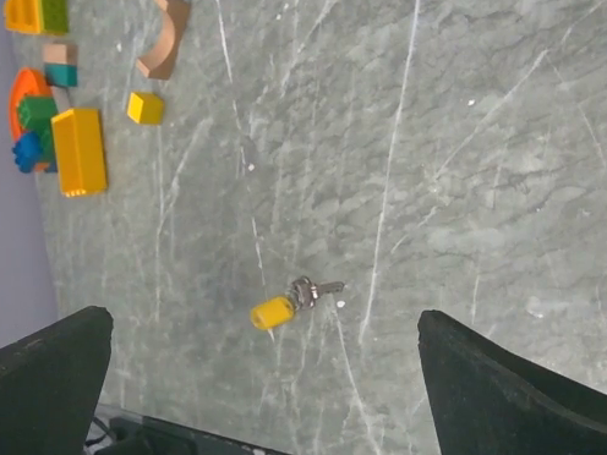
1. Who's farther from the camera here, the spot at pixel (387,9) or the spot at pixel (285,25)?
the spot at pixel (285,25)
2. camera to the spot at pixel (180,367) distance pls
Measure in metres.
0.578 metres
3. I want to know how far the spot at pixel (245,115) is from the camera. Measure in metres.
0.459 metres
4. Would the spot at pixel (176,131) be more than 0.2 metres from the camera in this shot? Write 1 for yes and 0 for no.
1
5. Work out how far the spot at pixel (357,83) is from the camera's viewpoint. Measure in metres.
0.374 metres
